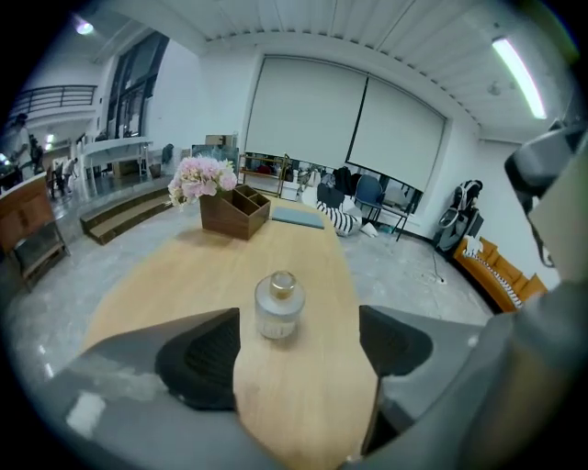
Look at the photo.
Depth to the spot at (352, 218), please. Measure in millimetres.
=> Depth: 1633 mm.
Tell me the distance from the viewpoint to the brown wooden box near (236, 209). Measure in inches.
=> It's 12.6 in away.
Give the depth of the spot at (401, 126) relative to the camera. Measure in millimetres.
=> It's 1570 mm away.
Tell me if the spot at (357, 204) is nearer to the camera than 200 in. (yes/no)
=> Yes.
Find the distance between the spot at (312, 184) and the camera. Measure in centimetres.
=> The camera is 205.7 cm from the spot at (312, 184).
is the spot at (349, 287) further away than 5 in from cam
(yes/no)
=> Yes.
